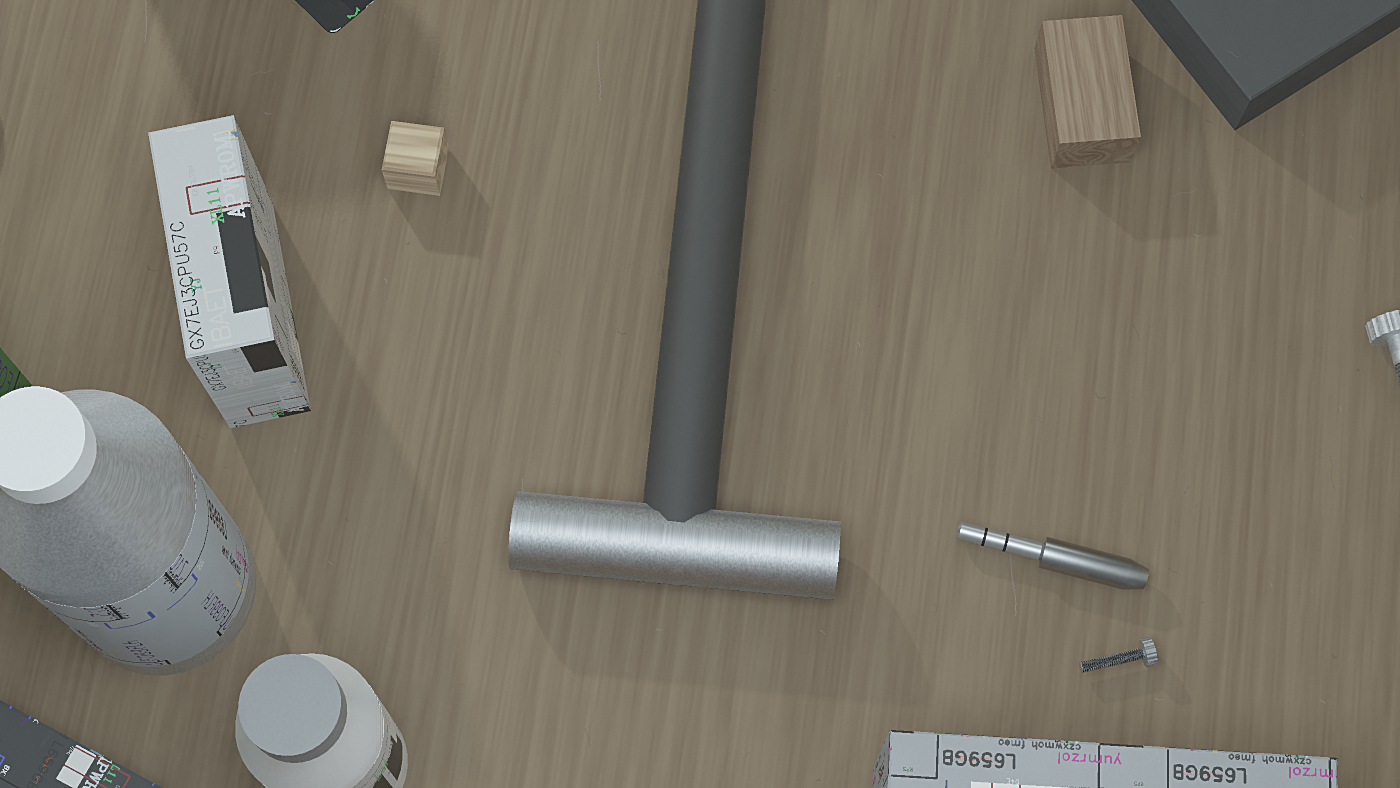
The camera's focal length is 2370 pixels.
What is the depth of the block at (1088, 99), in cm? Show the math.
Real size ~ 5.3 cm
Edges: (1077, 18), (1097, 164)
Size in the image = sqrt((1097 - 1077)**2 + (164 - 18)**2) = 147 px
Distance from the camera = focal length * real size / size in the image = 2370 * 5.3 / 147 = 85.4 cm
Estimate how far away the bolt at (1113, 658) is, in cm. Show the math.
Real size ~ 2.6 cm
Edges: (1079, 665), (1155, 650)
Size in the image = sqrt((1155 - 1079)**2 + (665 - 650)**2) = 77 px
Distance from the camera = focal length * real size / size in the image = 2370 * 2.6 / 77 = 80.0 cm
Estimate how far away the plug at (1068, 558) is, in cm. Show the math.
Real size ~ 6.6 cm
Edges: (957, 529), (1146, 579)
Size in the image = sqrt((1146 - 957)**2 + (579 - 529)**2) = 196 px
Distance from the camera = focal length * real size / size in the image = 2370 * 6.6 / 196 = 79.8 cm
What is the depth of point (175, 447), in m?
0.70
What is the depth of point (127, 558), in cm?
68.6
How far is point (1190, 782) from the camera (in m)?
0.72
